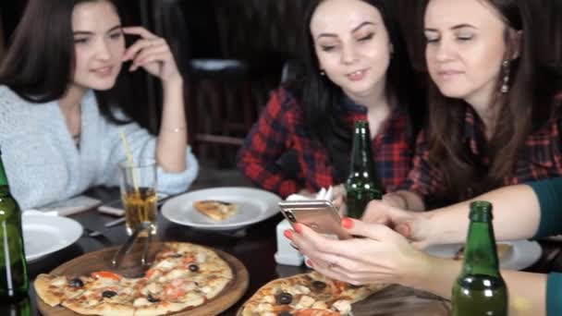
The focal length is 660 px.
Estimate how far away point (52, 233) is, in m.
1.612
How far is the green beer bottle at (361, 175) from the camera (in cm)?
154.9
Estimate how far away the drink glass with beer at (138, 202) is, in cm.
163.5
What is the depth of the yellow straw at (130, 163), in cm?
163.7
